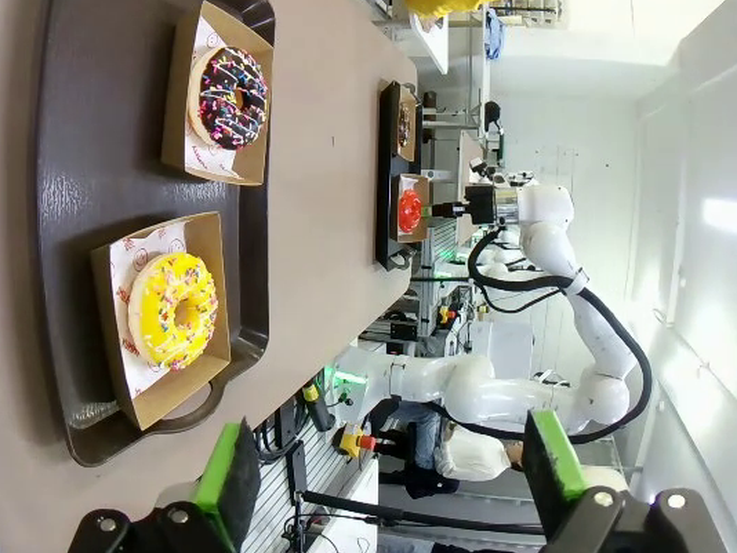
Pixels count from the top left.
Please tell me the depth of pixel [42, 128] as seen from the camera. 26.7 cm
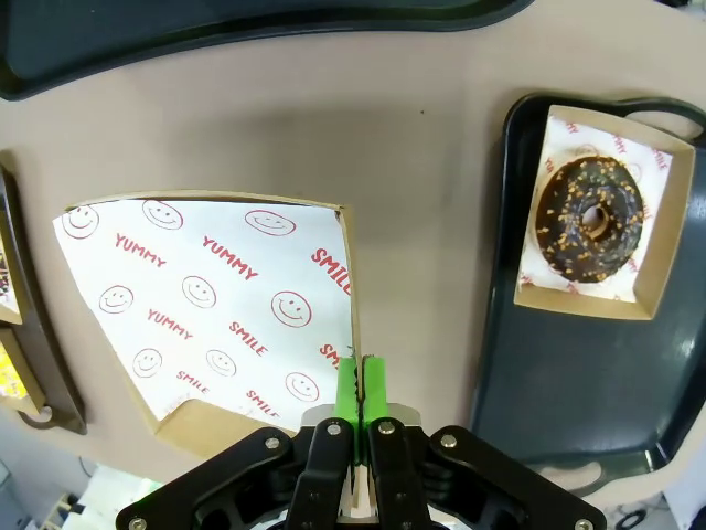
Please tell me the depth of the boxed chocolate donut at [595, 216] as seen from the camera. 25.0 cm
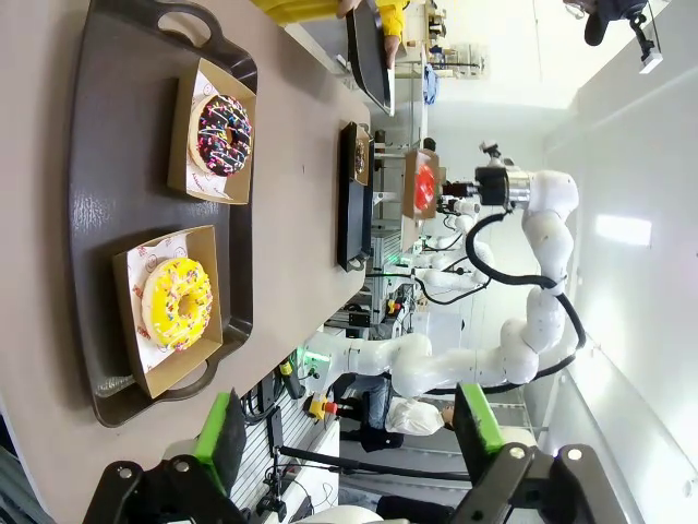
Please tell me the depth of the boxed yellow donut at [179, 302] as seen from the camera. 37.3 cm
